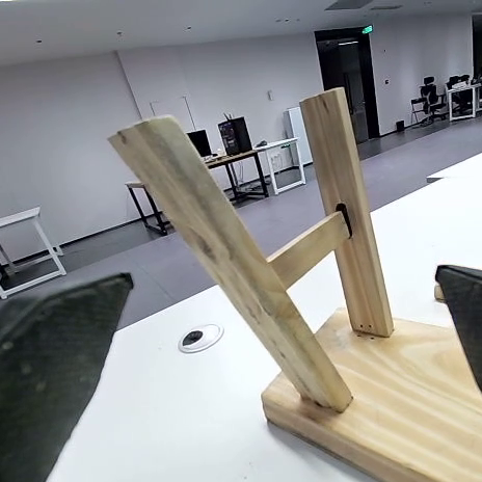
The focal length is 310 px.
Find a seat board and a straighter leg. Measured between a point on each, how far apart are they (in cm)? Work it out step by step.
Seat board: at (416, 426), depth ≈ 19.6 cm
Straighter leg: at (351, 208), depth ≈ 23.4 cm
Offset across the image ≈ 14.6 cm
Depth offset = 23.4 − 19.6 = 3.8 cm
Distance = √(offset across the image² + depth offset²) = √(14.6² + 3.8²) = 15.1 cm
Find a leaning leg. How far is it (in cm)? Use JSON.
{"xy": [229, 259], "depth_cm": 16.4}
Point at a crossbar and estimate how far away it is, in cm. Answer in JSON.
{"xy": [306, 247], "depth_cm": 21.0}
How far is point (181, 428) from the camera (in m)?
0.271
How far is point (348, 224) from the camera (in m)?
0.241
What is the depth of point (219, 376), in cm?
32.3
